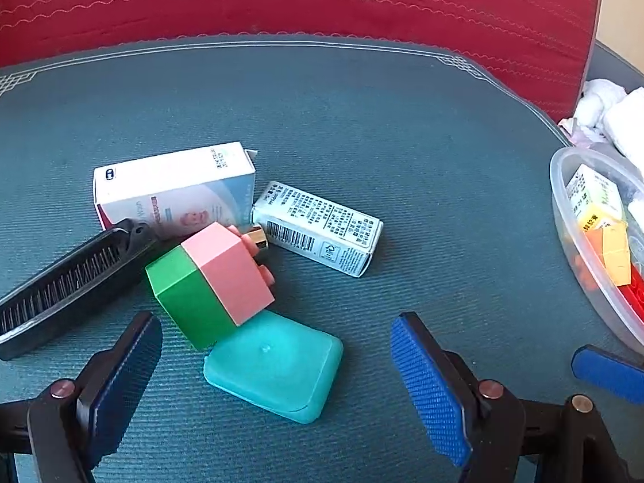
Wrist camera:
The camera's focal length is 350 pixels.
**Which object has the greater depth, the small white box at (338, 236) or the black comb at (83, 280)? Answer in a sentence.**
Between the black comb at (83, 280) and the small white box at (338, 236), the one that lies farther from the camera is the small white box.

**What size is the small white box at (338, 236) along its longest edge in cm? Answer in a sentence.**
The longest visible dimension of the small white box at (338, 236) is 6.3 cm.

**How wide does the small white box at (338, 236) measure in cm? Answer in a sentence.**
To grasp the small white box at (338, 236), the gripper must open about 3.1 cm.

